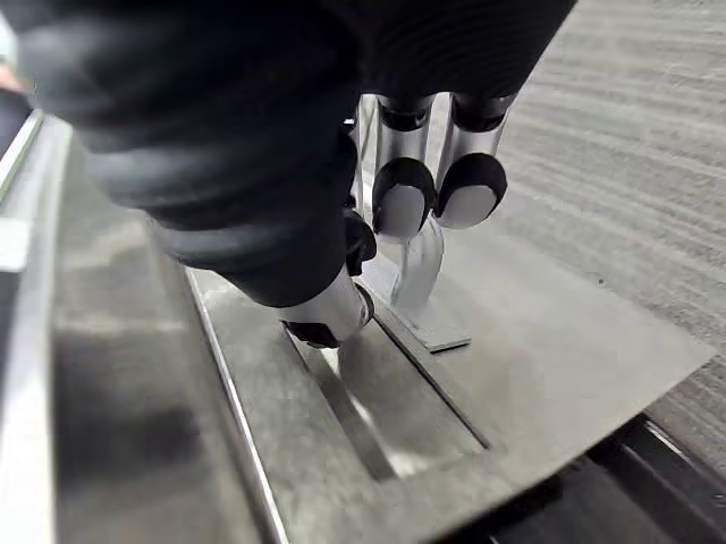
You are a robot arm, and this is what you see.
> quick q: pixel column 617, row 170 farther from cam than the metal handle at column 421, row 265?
Yes.
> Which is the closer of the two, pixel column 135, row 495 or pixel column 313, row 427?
Pixel column 313, row 427.
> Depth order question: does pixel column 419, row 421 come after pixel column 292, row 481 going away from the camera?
Yes.
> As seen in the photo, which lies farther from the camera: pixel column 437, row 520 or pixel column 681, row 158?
Pixel column 681, row 158.
